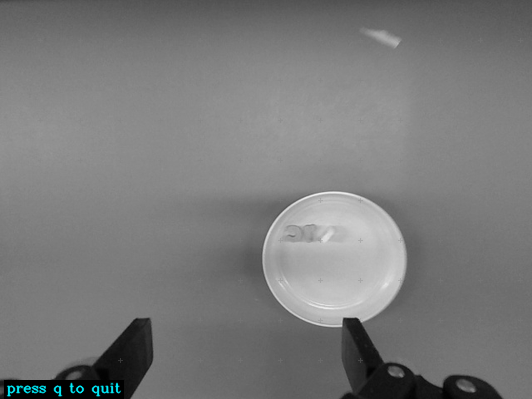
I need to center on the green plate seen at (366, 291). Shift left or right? Right.
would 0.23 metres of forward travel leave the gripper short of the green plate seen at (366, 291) Yes.
